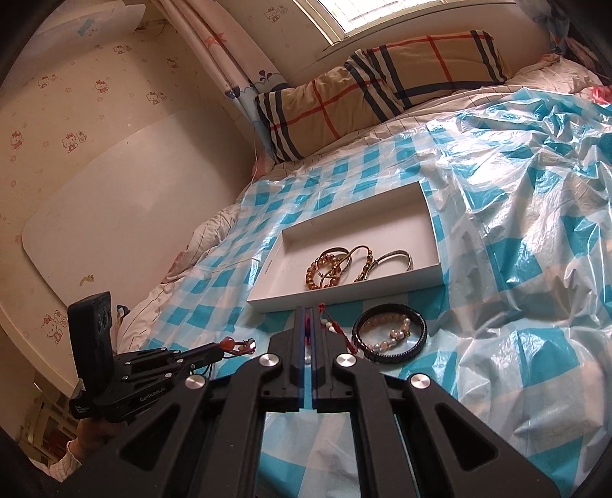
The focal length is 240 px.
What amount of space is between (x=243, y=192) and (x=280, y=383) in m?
1.189

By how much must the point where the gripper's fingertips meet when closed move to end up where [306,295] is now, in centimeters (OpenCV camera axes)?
(-0.2, 1.4, 17.8)

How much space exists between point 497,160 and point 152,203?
112.8cm

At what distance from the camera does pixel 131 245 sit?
0.735 metres

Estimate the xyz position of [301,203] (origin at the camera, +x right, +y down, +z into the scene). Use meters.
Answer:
(-0.016, -0.158, 0.691)

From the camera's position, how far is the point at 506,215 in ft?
0.628

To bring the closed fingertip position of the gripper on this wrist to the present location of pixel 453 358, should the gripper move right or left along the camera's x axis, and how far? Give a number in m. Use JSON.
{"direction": "right", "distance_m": 0.124}

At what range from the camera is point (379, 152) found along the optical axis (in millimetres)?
648

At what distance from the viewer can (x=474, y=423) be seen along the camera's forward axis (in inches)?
1.58

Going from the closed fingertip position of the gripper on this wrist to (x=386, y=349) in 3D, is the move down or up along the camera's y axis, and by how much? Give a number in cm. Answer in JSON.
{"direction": "down", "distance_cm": 5.6}

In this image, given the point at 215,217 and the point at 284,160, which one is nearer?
the point at 215,217

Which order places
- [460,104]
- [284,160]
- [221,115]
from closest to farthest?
[460,104], [284,160], [221,115]

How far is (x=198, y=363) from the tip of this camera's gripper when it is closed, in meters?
0.145

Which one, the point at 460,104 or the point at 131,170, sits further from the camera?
the point at 131,170

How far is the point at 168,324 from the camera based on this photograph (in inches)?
19.38

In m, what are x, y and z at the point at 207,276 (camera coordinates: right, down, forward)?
(-0.282, 0.056, 0.619)

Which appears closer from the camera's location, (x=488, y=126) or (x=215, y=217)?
(x=488, y=126)

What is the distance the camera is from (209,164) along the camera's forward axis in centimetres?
109.5

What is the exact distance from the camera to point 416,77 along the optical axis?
0.654m

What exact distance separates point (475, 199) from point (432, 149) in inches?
11.32

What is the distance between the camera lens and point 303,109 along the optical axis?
2.947ft

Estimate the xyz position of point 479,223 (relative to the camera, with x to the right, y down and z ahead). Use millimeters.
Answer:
(195, -38, 212)

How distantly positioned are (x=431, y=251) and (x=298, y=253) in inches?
9.86

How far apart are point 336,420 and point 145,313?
69.7cm

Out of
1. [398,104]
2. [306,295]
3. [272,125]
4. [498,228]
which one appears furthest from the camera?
[272,125]

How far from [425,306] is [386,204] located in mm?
204

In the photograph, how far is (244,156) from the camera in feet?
4.254
